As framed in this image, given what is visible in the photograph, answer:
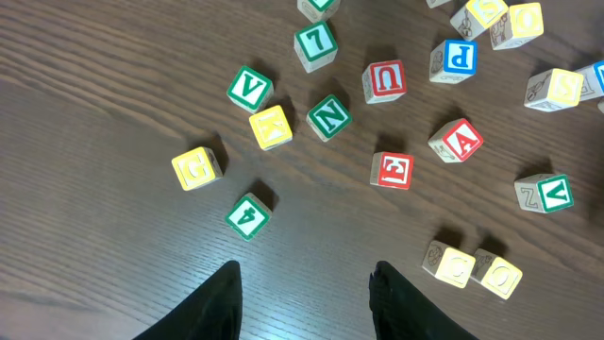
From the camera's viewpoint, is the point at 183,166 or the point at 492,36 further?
the point at 492,36

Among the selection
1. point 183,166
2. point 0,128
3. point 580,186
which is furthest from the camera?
point 580,186

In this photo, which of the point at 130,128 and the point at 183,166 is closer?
the point at 183,166

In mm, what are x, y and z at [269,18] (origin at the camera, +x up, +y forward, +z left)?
(148, 298, 34)

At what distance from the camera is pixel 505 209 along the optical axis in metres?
0.306

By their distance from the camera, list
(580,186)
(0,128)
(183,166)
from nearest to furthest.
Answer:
(183,166) → (0,128) → (580,186)

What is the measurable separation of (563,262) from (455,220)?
0.121 m

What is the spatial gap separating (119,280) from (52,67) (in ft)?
0.702

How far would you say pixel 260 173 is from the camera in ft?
0.974

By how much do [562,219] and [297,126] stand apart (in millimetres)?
284

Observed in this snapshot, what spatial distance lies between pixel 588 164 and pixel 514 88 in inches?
4.29

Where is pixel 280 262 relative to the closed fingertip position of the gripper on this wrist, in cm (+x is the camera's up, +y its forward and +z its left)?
(-5.5, 20.2, 2.2)

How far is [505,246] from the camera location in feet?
1.003

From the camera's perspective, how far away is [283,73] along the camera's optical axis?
29.8cm

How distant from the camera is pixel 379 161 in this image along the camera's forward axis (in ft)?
0.908

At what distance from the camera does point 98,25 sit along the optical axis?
0.958 ft

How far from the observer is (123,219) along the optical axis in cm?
29.2

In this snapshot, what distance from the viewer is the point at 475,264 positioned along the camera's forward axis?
290 millimetres

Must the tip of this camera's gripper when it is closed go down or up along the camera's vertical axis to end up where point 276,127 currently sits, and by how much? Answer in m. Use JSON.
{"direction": "up", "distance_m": 0.070}

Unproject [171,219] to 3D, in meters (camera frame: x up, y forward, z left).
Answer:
(-0.047, 0.294, 0.128)

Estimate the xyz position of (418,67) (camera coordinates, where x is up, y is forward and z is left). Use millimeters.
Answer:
(102, 303, -113)

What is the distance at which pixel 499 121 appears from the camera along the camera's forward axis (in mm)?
306

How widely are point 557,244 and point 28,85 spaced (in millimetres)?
542

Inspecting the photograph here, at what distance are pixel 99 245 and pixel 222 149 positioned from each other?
149 mm

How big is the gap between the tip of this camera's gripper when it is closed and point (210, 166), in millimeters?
191

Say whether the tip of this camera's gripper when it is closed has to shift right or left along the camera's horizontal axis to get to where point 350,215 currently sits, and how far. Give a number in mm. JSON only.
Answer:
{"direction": "right", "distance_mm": 46}
